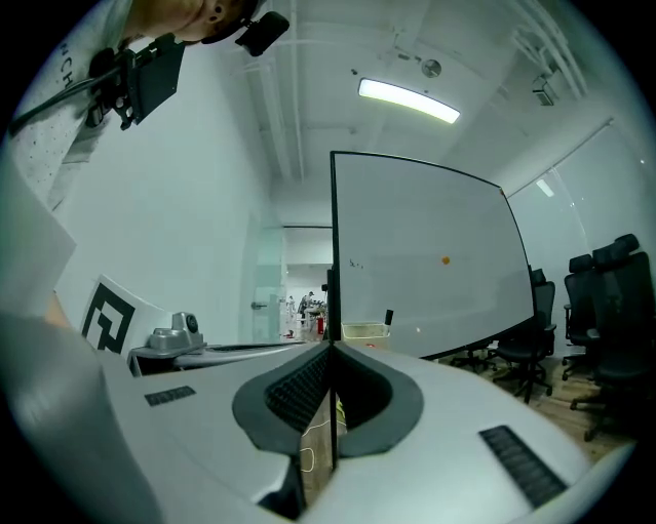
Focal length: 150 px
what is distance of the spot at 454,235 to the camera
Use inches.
The depth is 21.9 inches.
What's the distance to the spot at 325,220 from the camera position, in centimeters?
Somewhere near 277.4 centimeters.
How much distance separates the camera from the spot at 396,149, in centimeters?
226.8 centimeters or so.
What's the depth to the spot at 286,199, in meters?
2.851 meters.
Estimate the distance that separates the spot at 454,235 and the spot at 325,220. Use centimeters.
That's roughly 238.0 centimeters.
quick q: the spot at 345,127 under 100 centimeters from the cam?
no
